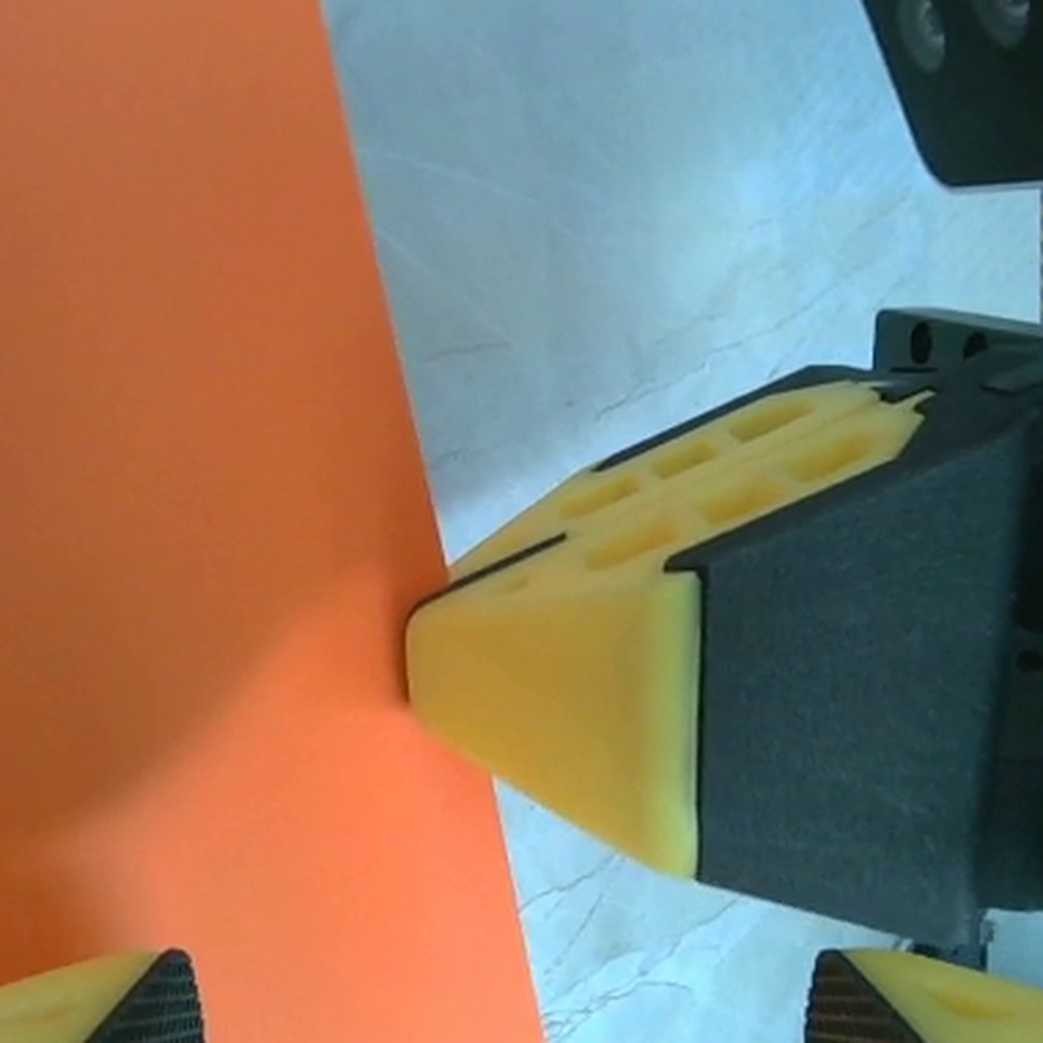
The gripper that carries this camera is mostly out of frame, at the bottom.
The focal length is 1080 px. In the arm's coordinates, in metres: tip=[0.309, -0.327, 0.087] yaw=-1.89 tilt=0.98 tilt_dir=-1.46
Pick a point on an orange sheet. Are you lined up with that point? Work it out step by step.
Orange sheet: pixel (34, 531)
Where the gripper would land if it went straight down: (178, 892)
Offset right in the image ≈ -0.013 m
Offset up in the image ≈ 0.041 m
Image right, in the arm's axes = (cos(yaw), sin(yaw)) = (cos(-1.89), sin(-1.89)) = (-0.314, -0.949)
Image up, in the arm's axes = (-sin(yaw), cos(yaw)) = (0.949, -0.314)
Move = offset right * image right + offset up * image up = -0.013 * (-0.314, -0.949) + 0.041 * (0.949, -0.314) = (0.043, -0.001) m
New position = tip + move = (0.309, -0.327) + (0.043, -0.001) = (0.352, -0.328) m
Distance to move = sqrt(0.043^2 + (-0.001)^2) = 0.043 m
Lined up (within 0.02 m)? 0.043 >= 0.02, so no
